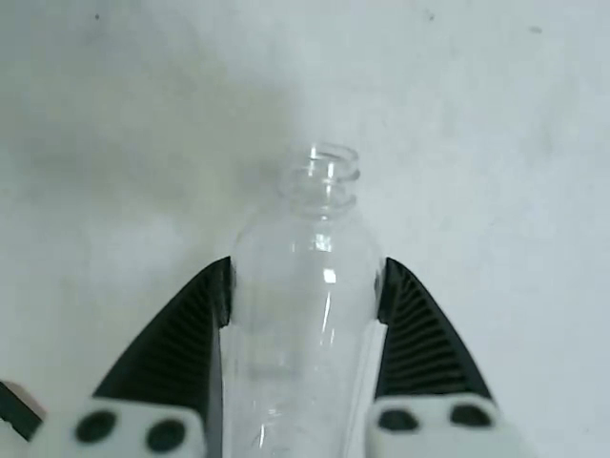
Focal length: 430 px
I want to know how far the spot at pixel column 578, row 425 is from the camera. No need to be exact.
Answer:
18 cm, roughly.
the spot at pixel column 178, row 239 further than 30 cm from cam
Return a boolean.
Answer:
False
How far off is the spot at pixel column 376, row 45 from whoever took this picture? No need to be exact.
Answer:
About 13 cm from the camera.
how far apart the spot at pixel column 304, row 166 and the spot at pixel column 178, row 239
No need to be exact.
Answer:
Around 5 cm.
